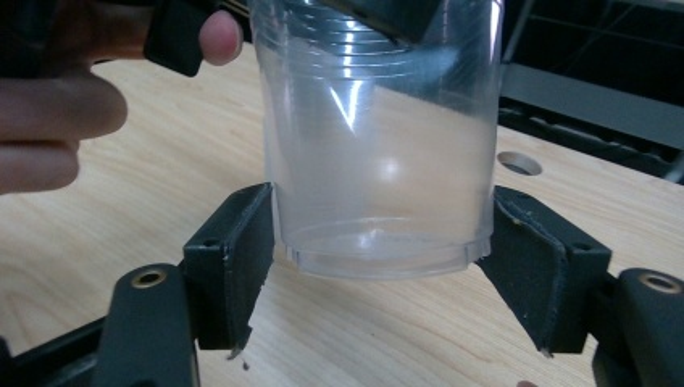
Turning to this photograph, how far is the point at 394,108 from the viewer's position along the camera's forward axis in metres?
0.075

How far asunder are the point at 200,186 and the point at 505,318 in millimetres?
258

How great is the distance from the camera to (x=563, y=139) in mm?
1818

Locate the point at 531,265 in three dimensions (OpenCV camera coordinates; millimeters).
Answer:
(41, 16, 75)

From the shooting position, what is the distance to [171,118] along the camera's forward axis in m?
0.393

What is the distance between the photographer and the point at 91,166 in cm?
30.9

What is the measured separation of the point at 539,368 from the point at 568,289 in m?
0.177

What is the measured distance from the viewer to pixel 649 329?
5.3 centimetres

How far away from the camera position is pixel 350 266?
7.5 cm

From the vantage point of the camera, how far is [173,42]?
0.147 metres

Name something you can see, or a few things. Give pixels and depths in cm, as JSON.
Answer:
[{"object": "worktop", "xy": [121, 218], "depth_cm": 26.5}]

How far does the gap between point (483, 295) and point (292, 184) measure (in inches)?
8.31

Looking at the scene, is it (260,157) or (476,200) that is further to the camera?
(260,157)

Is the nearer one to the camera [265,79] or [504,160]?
[265,79]

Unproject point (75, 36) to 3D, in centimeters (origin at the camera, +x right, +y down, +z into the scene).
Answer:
(-10.0, -5.9, 13.1)

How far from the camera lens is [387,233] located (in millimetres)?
76

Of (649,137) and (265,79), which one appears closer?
(265,79)

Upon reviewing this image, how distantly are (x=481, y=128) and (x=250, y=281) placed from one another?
0.208ft
